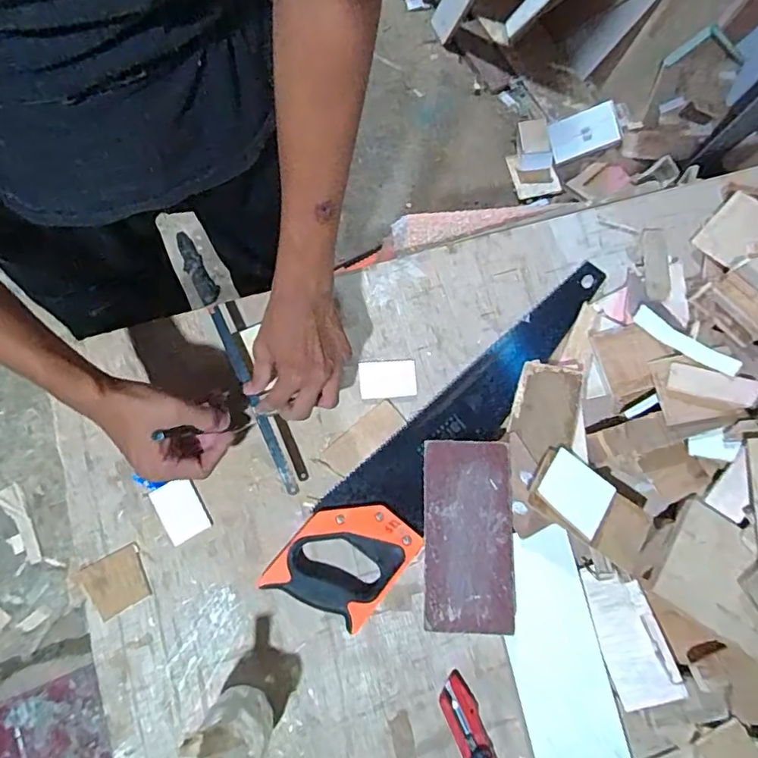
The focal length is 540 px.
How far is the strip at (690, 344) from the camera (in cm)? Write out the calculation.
Edges: (635, 312), (737, 374)
Actual size ≈ 13.5 cm
Size in the image = √((737 - 635)² + (374 - 312)²) = 119 px
Depth = focal length × actual size / size in the image = 540 × 13.5 / 119 = 61.3 cm
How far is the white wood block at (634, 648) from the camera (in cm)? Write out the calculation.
Edges: (584, 568), (639, 710)
Actual size ≈ 16.2 cm
Size in the image = √((639 - 584)² + (710 - 568)²) = 152 px
Depth = focal length × actual size / size in the image = 540 × 16.2 / 152 = 57.6 cm
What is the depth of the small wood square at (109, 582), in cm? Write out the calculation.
Edges: (78, 584), (138, 550)
Actual size ≈ 7.3 cm
Size in the image = √((138 - 78)² + (584 - 550)²) = 69 px
Depth = focal length × actual size / size in the image = 540 × 7.3 / 69 = 57.1 cm
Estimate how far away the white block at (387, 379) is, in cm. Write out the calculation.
Edges: (358, 382), (416, 378)
Actual size ≈ 6.9 cm
Size in the image = √((416 - 358)² + (382 - 378)²) = 58 px
Depth = focal length × actual size / size in the image = 540 × 6.9 / 58 = 64.2 cm
